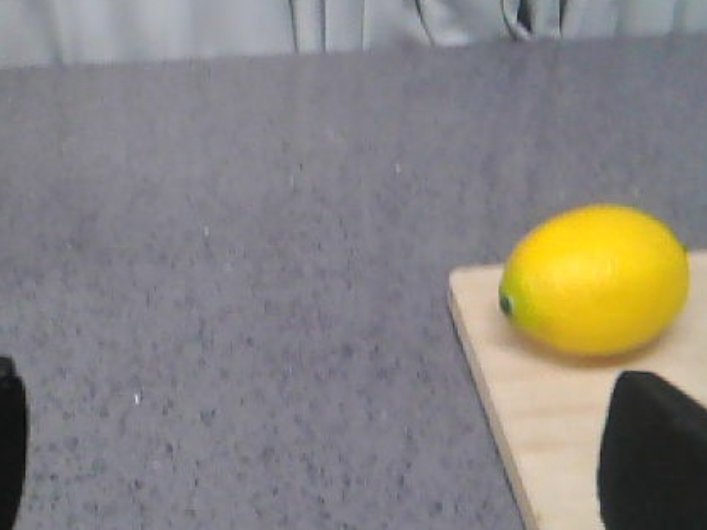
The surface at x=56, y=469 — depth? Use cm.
36.5 cm
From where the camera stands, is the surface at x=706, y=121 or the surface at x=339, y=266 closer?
the surface at x=339, y=266
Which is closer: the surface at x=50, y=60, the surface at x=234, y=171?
the surface at x=234, y=171
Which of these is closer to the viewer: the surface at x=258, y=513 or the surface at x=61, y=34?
the surface at x=258, y=513
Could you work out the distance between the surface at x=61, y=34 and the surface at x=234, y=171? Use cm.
24.0 cm
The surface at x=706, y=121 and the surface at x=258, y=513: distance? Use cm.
43.6 cm
